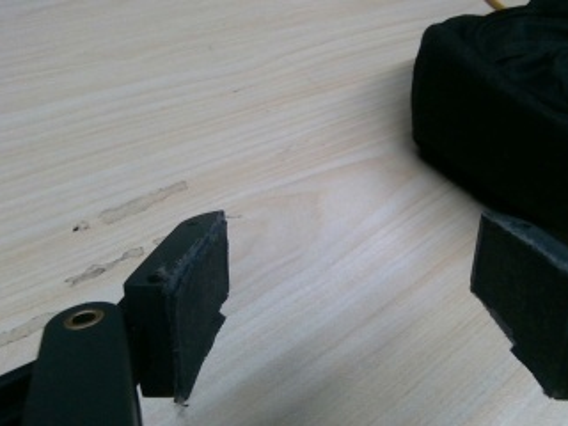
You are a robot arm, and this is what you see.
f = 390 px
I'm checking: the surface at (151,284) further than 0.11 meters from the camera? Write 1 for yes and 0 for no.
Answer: 0
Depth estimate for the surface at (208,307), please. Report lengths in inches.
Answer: About 3.4 inches
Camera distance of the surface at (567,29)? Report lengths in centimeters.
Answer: About 21.5 centimeters
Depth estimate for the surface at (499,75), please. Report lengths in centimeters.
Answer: About 16.4 centimeters
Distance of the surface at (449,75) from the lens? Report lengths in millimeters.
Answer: About 178 millimeters
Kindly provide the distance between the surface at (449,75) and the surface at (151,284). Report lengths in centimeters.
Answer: About 16.9 centimeters
